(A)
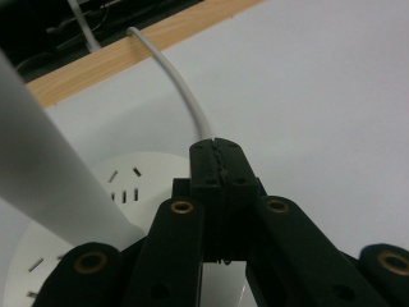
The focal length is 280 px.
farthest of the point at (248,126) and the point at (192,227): the point at (248,126)
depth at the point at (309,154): 179 millimeters
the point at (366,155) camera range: 173 millimeters
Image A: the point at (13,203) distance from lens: 74 millimeters
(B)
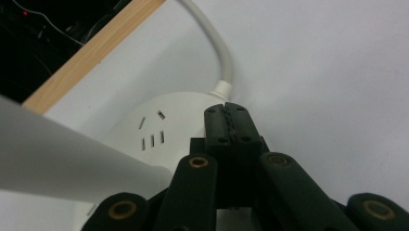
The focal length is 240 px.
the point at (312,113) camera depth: 130 millimeters
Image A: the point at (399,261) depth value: 58 millimeters
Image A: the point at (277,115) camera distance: 202 millimeters
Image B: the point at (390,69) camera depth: 122 millimeters
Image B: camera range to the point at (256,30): 173 millimeters
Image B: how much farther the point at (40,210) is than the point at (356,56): 63 millimeters
